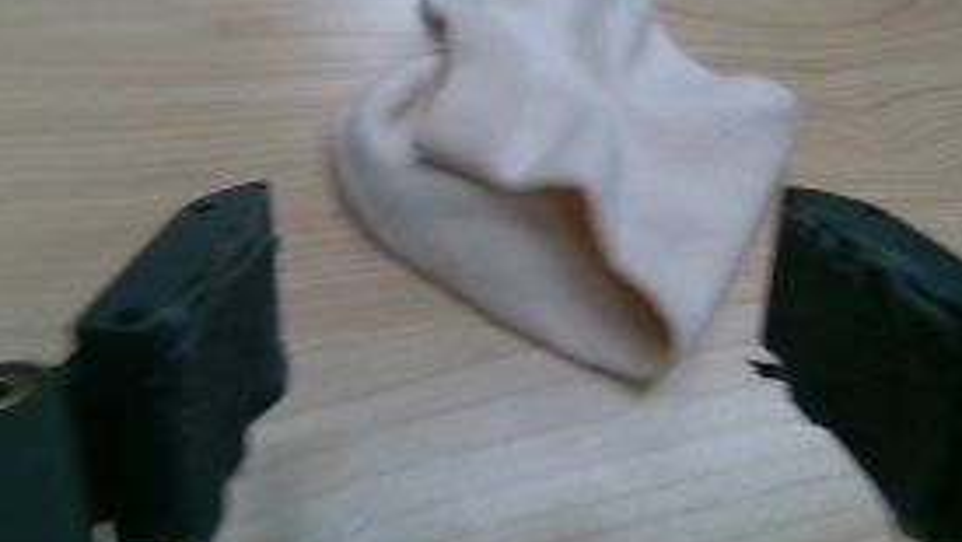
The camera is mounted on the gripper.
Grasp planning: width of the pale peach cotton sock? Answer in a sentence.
That'd be about 3.3 inches.
